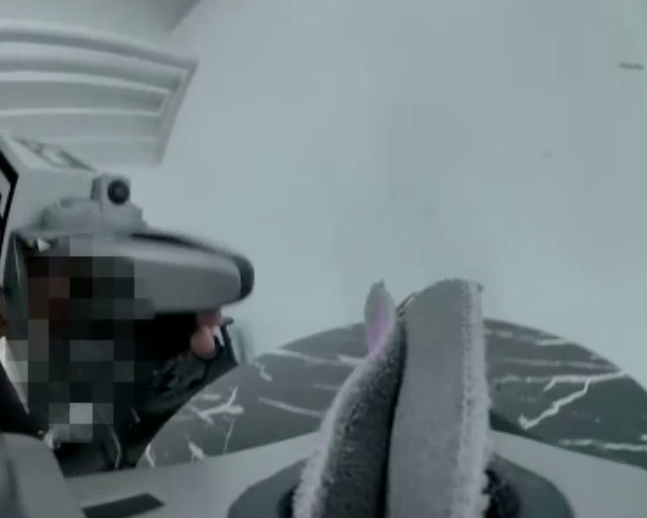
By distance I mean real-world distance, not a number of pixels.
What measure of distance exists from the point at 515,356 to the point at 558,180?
0.54 m

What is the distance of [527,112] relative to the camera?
56.4 centimetres

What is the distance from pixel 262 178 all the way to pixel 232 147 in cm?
26.7

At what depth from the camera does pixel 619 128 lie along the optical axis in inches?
15.73

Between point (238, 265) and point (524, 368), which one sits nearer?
point (238, 265)

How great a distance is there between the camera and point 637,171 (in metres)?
0.38

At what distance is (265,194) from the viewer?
1.20 m

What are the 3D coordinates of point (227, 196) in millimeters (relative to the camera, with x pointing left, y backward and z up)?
(485, -1361, 314)

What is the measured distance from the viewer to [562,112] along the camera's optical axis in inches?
19.72

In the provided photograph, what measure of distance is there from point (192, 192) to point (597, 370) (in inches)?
73.04

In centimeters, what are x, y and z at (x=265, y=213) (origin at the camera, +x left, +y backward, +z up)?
(25.7, -121.5, 20.1)

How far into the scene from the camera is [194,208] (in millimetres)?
1563

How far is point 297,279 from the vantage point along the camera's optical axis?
1.16 m

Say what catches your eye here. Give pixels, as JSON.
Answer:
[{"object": "fuzzy cloth", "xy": [414, 410]}]

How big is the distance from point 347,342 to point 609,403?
539mm

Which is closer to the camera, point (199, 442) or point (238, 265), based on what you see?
point (238, 265)

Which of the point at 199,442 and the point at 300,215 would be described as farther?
the point at 300,215

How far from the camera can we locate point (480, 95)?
0.64 meters
